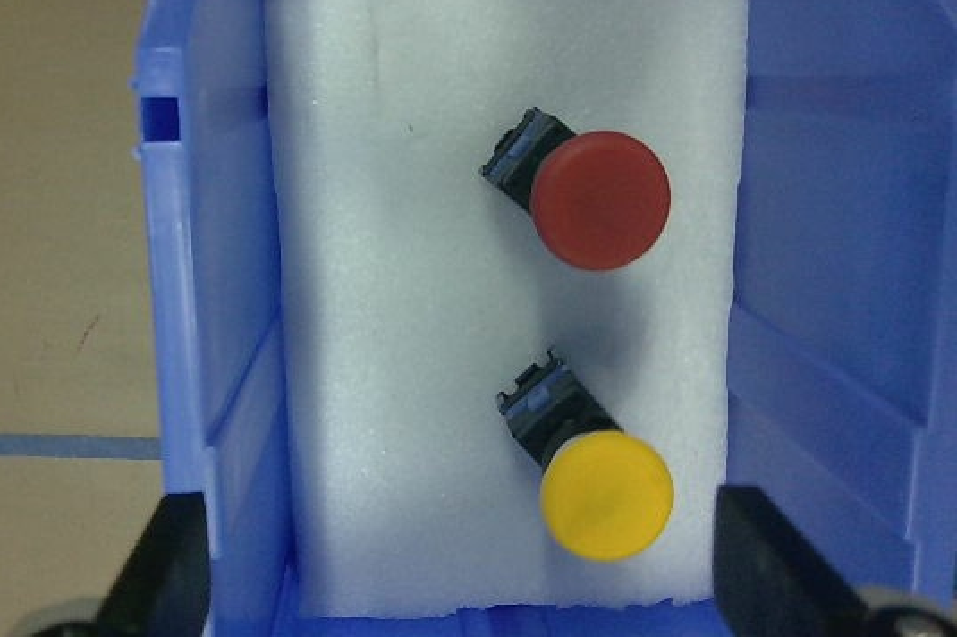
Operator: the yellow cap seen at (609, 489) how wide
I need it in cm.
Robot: Probably around 3.7 cm.
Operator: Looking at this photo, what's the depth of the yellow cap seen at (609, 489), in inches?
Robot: Around 9.3 in.
